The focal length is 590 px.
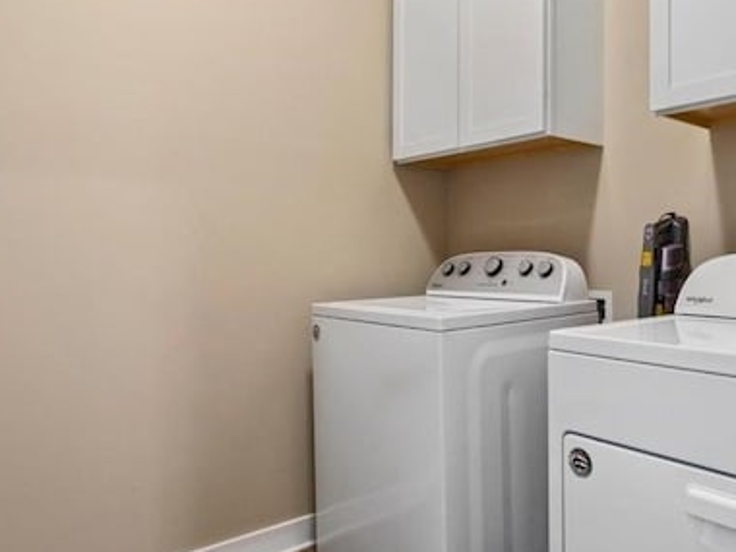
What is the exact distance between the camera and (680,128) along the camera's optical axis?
1.61 m

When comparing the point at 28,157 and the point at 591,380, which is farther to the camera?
the point at 28,157

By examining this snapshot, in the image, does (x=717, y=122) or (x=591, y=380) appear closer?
(x=591, y=380)

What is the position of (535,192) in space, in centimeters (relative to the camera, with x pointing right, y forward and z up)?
(59, 204, 29)

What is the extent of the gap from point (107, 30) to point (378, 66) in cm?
93

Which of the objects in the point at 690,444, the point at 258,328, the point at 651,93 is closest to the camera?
the point at 690,444

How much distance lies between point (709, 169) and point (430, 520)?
1.18 metres

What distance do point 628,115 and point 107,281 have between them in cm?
158

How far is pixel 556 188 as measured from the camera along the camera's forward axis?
6.45ft

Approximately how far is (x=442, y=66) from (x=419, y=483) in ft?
4.37

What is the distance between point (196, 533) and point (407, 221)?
1256mm

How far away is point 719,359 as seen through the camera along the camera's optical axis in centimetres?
91

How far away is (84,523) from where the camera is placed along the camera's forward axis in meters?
1.69

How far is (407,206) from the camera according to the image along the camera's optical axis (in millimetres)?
2294

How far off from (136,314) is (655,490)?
137 centimetres

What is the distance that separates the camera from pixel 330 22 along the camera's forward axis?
206 cm

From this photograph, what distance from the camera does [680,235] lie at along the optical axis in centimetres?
154

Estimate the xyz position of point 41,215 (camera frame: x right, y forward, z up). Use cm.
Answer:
(-83, 159, 16)

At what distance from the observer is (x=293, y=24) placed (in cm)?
198

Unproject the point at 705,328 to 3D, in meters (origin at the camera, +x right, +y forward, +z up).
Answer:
(0.72, 1.23, -0.11)

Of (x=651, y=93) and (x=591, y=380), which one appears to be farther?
(x=651, y=93)

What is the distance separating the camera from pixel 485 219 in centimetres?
224

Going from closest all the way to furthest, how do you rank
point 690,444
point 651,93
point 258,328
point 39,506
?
point 690,444 < point 651,93 < point 39,506 < point 258,328
